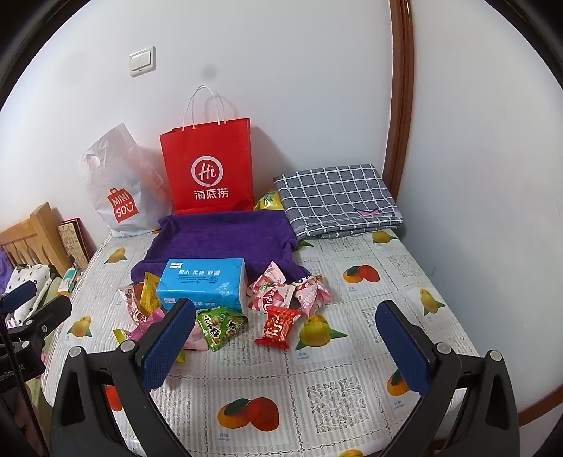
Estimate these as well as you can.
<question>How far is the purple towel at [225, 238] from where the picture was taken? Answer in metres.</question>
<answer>Around 0.530 m</answer>
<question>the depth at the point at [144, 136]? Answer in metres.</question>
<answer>Around 0.515 m</answer>
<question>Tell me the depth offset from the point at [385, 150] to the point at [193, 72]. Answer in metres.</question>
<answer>Around -0.224 m</answer>
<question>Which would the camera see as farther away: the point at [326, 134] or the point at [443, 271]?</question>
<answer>The point at [326, 134]</answer>
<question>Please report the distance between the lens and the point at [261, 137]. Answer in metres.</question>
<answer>Around 0.595 m</answer>
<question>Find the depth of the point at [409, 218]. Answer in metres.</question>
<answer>Around 0.646 m</answer>
